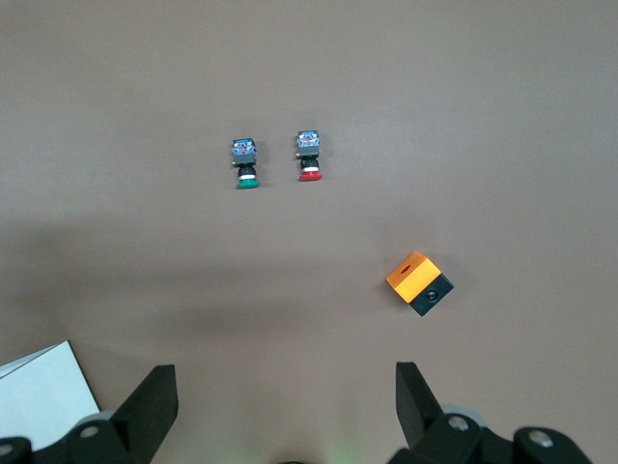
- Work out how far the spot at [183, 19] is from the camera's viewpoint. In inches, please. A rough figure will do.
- 24 inches.
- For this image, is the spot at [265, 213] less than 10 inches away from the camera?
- No.
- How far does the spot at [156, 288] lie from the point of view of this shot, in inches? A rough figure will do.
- 26 inches.
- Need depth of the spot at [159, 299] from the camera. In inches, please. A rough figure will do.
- 26 inches.
